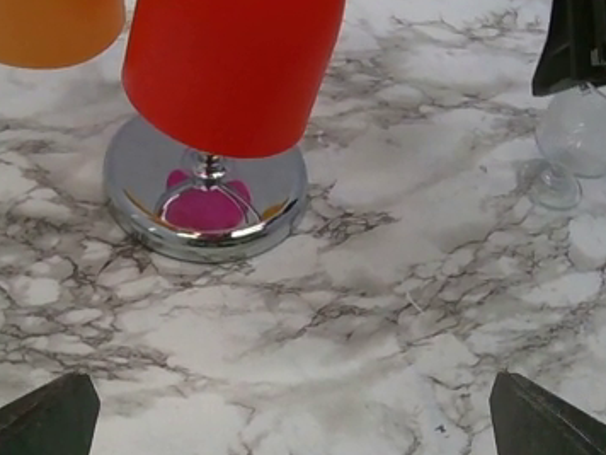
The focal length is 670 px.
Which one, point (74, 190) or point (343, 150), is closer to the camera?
point (74, 190)

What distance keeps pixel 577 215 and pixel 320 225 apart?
221mm

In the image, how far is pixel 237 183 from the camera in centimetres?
48.2

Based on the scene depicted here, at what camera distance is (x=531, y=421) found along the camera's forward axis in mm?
119

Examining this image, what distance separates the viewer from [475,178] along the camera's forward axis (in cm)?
55.6

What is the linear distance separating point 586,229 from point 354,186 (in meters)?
0.194

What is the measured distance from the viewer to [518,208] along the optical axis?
0.542 m

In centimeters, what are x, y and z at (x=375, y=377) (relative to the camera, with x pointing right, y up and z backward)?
(4.7, -9.7, -42.2)

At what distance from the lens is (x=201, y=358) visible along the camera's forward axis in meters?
0.412

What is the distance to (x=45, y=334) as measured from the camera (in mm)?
406

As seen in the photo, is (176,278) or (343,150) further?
(343,150)

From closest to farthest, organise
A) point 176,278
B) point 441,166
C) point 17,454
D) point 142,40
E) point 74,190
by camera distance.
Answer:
point 17,454, point 142,40, point 176,278, point 74,190, point 441,166

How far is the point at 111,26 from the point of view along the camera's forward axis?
31.6cm

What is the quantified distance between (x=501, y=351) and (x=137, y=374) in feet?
0.797

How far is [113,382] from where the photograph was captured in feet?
1.289

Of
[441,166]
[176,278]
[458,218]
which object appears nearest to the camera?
[176,278]

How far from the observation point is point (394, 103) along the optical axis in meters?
0.600

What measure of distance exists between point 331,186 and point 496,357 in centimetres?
18.0

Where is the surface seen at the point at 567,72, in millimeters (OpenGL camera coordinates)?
(173, 101, -443)

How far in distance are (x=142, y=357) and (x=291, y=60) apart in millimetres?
222

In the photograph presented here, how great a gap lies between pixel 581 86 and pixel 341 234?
0.194 meters

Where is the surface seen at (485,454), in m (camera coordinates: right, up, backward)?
(0.114, -0.141, -0.400)
